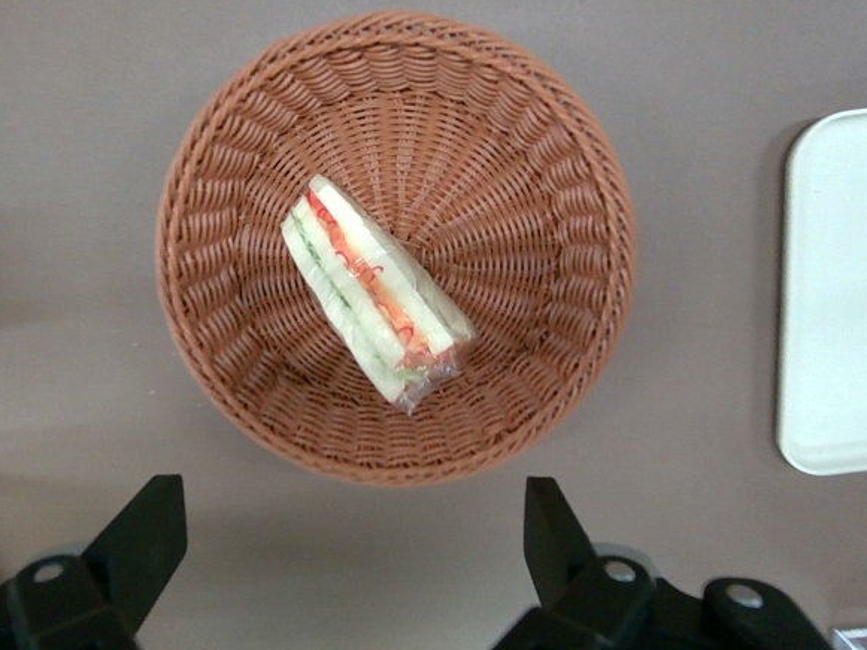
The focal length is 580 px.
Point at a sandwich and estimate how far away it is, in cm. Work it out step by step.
Position in the image: (370, 298)
Edge pixels: (330, 321), (409, 253)
Size in pixels = √((409 − 330)² + (321 − 253)²) = 104 px
Real size ≈ 5.9 cm
Depth = focal length × real size / size in pixels = 580 × 5.9 / 104 = 32.9 cm
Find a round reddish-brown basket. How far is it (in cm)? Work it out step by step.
Position in the image: (549, 203)
Edge pixels: (229, 82), (563, 416)
Size in pixels = √((563 − 229)² + (416 − 82)²) = 472 px
Real size ≈ 28.8 cm
Depth = focal length × real size / size in pixels = 580 × 28.8 / 472 = 35.4 cm
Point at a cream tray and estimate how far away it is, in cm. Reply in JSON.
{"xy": [828, 307], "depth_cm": 41.2}
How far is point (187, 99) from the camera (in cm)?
38.1
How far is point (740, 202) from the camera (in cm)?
39.6
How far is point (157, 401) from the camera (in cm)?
43.5
